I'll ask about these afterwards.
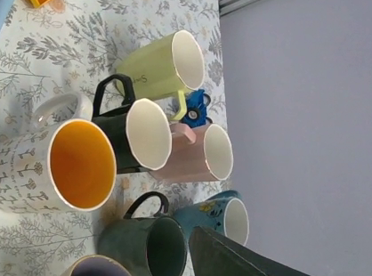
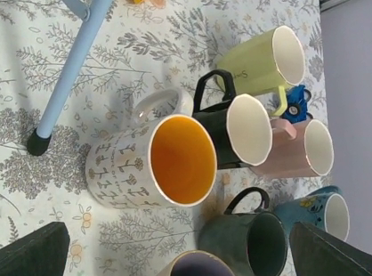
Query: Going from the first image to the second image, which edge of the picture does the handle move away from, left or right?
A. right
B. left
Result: B
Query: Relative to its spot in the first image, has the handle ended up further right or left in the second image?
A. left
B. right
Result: B
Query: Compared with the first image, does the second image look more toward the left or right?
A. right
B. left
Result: B
